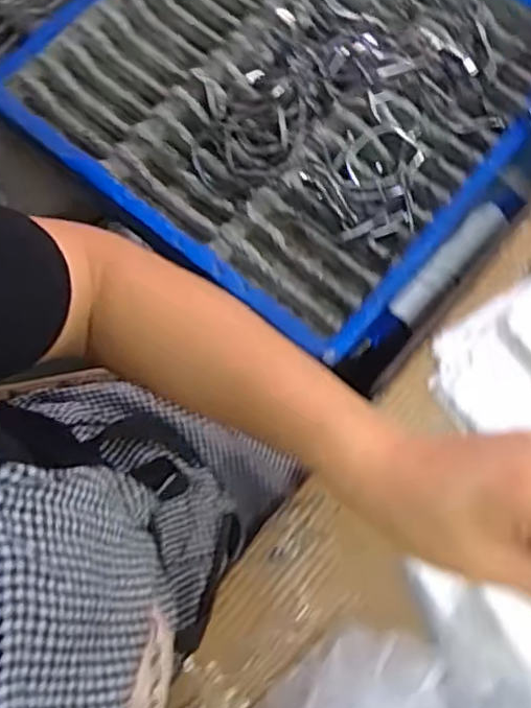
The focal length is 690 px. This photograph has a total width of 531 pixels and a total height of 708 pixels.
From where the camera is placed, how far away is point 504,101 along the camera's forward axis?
813mm

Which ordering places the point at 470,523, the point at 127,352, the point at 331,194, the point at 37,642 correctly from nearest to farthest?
the point at 37,642 → the point at 470,523 → the point at 127,352 → the point at 331,194

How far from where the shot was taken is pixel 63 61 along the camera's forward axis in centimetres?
88.7

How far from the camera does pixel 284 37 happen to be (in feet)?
2.783

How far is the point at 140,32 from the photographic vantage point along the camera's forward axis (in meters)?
0.939

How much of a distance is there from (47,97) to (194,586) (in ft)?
2.189

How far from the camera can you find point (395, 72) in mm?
788

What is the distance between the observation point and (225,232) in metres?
0.780

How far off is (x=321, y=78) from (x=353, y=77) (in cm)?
3.9

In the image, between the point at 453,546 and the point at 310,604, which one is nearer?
the point at 453,546

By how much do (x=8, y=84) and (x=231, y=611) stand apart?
2.330 feet

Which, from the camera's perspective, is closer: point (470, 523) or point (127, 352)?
point (470, 523)

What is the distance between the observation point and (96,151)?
0.839m

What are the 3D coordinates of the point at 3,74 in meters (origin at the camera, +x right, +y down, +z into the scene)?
(-0.330, -0.355, 0.875)

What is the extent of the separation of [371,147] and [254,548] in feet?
1.675

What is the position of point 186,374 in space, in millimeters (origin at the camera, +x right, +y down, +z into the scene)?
(-43, 11, 384)

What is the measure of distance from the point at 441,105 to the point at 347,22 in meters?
0.160

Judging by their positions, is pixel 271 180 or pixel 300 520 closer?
pixel 300 520

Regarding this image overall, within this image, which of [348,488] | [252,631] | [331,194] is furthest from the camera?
[331,194]

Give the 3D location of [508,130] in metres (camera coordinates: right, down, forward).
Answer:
(0.289, -0.267, 0.799)

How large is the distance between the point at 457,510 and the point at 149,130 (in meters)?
0.673

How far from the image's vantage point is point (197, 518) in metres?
0.516

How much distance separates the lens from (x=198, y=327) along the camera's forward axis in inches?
14.60
